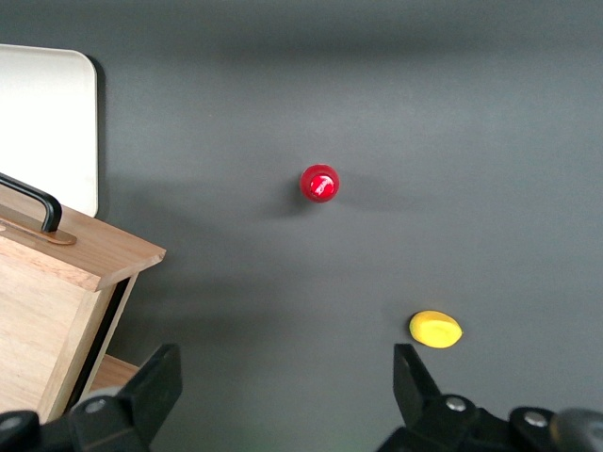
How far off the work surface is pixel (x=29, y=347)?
21.2 cm

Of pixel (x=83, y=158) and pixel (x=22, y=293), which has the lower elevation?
pixel (x=83, y=158)

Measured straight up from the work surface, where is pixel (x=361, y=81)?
0.0 cm

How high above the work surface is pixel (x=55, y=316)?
21.4 cm

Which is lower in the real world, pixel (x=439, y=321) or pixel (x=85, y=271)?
pixel (x=439, y=321)

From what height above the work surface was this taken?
59.8 cm

